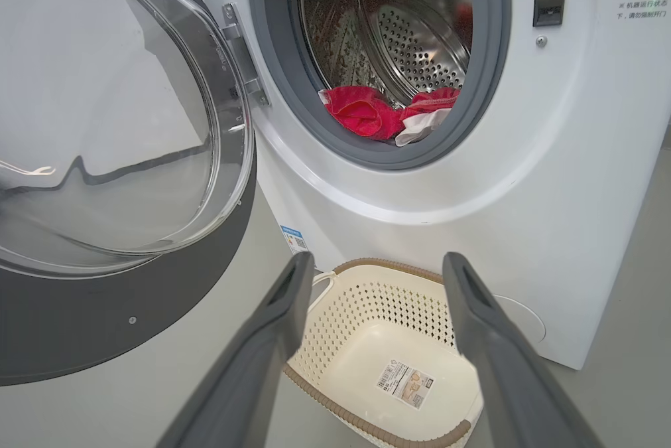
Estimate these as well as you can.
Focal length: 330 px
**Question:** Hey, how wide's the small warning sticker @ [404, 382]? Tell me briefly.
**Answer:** Roughly 0.05 m.

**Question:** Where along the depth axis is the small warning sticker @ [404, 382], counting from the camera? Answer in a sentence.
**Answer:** It's about 0.54 m away.

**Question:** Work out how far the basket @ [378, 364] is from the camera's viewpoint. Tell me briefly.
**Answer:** Approximately 0.57 m.

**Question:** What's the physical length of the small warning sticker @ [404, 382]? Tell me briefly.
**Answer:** Roughly 0.08 m at its longest.

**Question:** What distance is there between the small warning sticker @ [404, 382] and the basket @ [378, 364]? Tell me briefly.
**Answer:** 0.06 m

